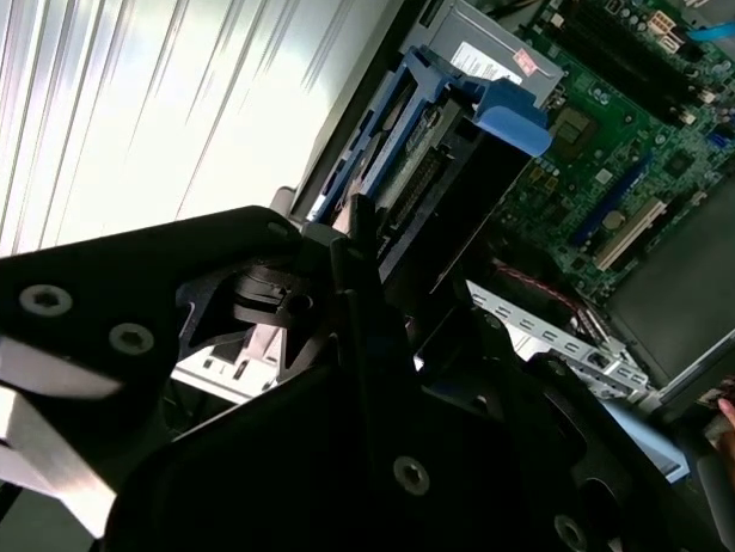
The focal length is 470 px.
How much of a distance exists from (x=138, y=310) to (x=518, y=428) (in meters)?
0.068

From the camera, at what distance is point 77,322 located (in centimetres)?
6.7

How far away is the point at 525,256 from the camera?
38.6 centimetres

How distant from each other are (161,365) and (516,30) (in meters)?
0.418

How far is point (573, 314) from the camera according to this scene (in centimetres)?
35.7

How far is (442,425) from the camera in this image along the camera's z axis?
7.9 cm

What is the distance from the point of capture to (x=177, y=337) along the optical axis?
0.241 feet

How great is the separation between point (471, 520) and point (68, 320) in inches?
2.50

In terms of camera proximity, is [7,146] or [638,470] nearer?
[638,470]

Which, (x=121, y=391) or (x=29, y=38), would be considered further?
(x=29, y=38)

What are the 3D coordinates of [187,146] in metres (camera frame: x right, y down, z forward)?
(-0.173, -0.124, 0.451)

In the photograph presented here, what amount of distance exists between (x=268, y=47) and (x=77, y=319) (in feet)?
1.309

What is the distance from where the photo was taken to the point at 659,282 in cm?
46.9

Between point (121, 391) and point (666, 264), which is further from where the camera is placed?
point (666, 264)

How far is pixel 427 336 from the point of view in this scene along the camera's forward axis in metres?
0.136

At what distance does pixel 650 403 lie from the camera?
0.621 metres

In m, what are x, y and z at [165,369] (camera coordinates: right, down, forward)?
(-0.029, 0.014, 0.068)
